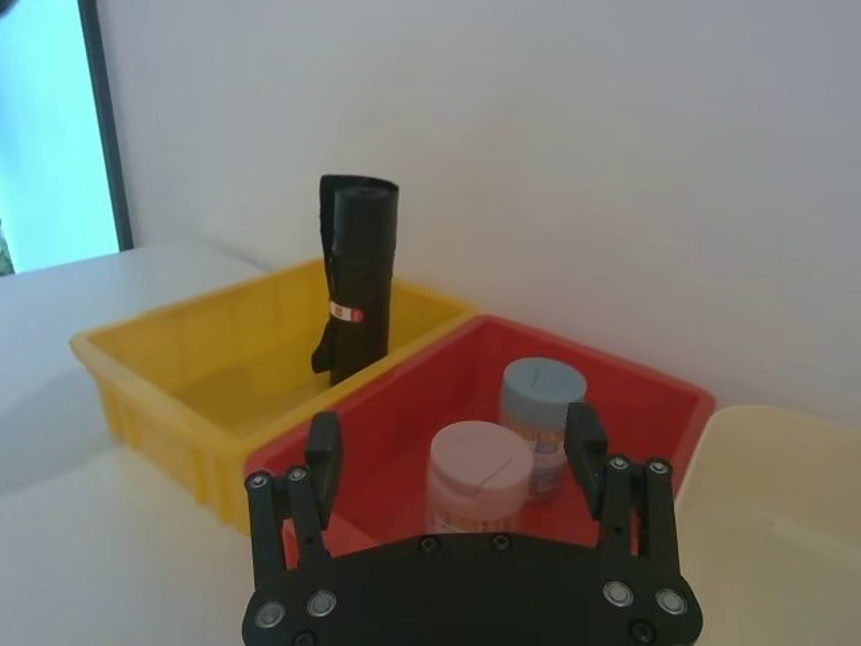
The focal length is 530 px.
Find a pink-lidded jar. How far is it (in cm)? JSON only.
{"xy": [479, 467], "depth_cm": 24.2}
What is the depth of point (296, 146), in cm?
56.0
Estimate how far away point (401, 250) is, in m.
0.51
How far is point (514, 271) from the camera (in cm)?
44.4
